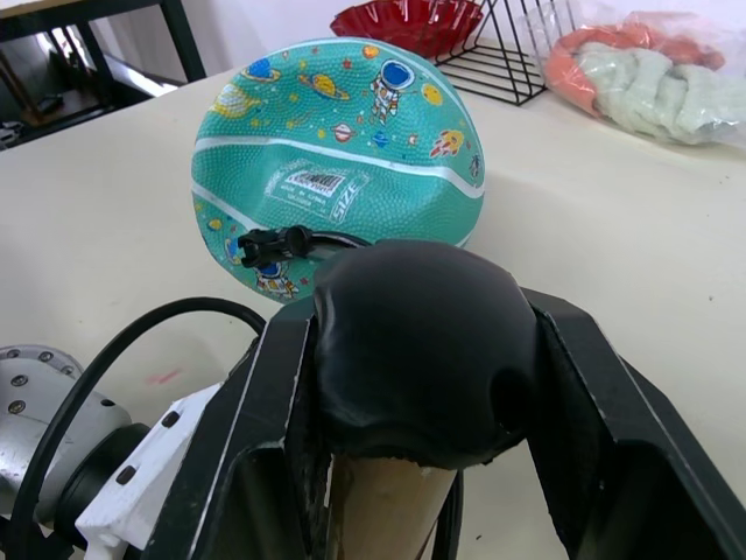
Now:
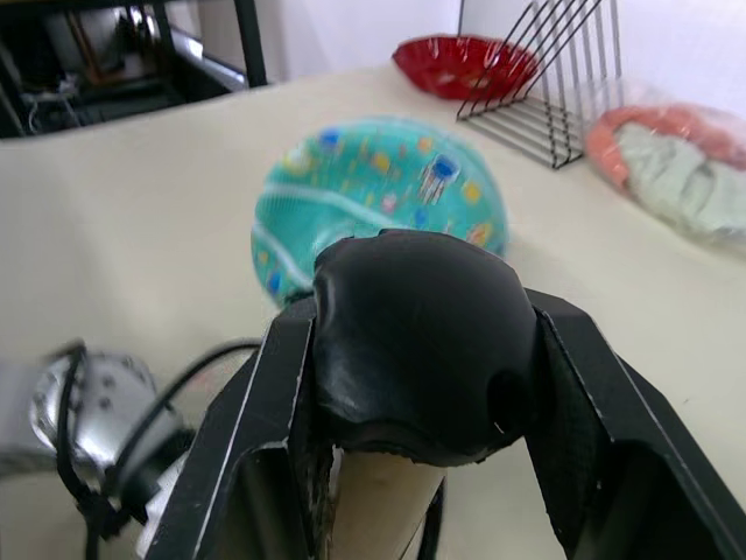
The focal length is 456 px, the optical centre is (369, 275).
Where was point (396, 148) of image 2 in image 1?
[340, 65]
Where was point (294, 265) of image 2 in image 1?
[251, 221]
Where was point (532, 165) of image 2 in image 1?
[494, 105]
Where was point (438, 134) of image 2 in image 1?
[385, 45]
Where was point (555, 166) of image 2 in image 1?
[518, 103]
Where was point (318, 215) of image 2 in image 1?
[267, 162]
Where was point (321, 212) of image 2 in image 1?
[269, 159]
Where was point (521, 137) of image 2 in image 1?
[478, 81]
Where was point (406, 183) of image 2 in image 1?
[357, 107]
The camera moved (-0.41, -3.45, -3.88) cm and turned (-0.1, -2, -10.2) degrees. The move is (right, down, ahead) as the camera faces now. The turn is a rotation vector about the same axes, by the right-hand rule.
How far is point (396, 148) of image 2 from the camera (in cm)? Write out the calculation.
In image 1: (340, 65)
Lens distortion: small
Without the rotation = (340, 65) rotated by (0.1, 2, 10.2) degrees = (394, 64)
Shift in y = 64 − 148 = -84 px
Pixels from centre = 64 − 275 = -211 px
Depth = (focal length × move down − pixels from centre × move ahead) / shift = (456 × (-3.45) − (-211) × (-3.88)) / (-84) = (-1573.2 − 818.68) / (-84) = -2391.88 / (-84) = 28.5 cm
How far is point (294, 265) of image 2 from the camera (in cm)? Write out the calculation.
In image 1: (251, 221)
Lens distortion: small
Without the rotation = (251, 221) rotated by (0.1, 2, 10.2) degrees = (279, 202)
Shift in y = 202 − 265 = -63 px
Pixels from centre = 202 − 275 = -73 px
Depth = (focal length × move down − pixels from centre × move ahead) / shift = (456 × (-3.45) − (-73) × (-3.88)) / (-63) = (-1573.2 − 283.24) / (-63) = -1856.44 / (-63) = 29.5 cm
